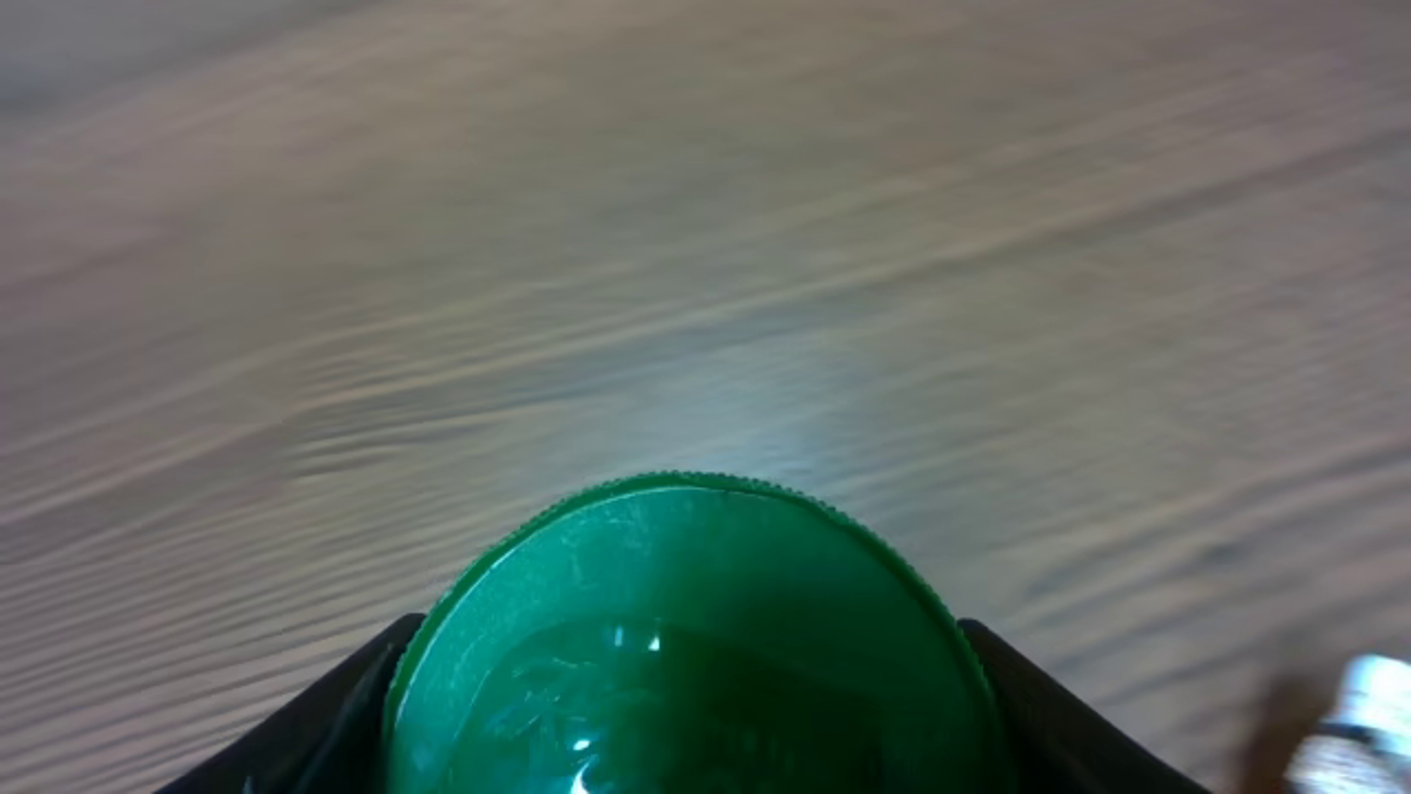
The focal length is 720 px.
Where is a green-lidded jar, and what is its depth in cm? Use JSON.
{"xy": [693, 642], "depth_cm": 7.5}
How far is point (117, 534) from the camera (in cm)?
20.7
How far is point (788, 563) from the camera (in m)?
0.08
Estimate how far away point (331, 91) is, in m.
0.25
